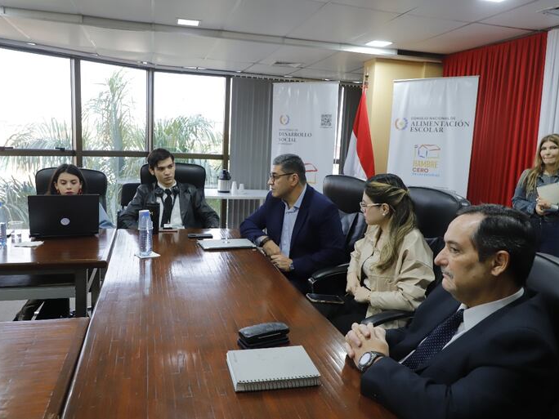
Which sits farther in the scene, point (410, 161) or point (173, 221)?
point (410, 161)

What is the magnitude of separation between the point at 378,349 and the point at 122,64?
17.7ft

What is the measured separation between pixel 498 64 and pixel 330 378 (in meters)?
4.34

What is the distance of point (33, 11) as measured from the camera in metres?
3.56

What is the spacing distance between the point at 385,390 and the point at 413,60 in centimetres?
477

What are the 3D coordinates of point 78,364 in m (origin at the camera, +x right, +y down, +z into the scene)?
(-0.53, 0.41, 1.13)

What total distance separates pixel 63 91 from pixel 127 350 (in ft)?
15.7

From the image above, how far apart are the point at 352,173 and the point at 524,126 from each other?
193 centimetres

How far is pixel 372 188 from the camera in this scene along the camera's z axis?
215 centimetres

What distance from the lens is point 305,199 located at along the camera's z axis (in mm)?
2723

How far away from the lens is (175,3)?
3393 millimetres

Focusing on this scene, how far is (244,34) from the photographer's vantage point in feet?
13.9

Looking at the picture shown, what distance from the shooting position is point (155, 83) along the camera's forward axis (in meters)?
5.94

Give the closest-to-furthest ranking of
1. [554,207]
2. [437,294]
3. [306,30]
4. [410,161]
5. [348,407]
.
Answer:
[348,407]
[437,294]
[554,207]
[306,30]
[410,161]

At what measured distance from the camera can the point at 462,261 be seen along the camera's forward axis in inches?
45.4

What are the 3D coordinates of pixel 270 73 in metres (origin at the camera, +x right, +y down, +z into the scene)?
(-0.14, -1.96, 6.21)

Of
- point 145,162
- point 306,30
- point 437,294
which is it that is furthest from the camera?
point 145,162

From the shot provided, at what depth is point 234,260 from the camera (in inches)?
88.0

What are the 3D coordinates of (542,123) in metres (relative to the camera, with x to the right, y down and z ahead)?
(2.38, -0.78, 3.96)

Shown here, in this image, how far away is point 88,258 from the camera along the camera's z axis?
215 centimetres

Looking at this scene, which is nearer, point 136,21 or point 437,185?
point 136,21

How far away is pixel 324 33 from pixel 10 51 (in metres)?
3.40

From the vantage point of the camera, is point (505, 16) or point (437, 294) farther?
point (505, 16)
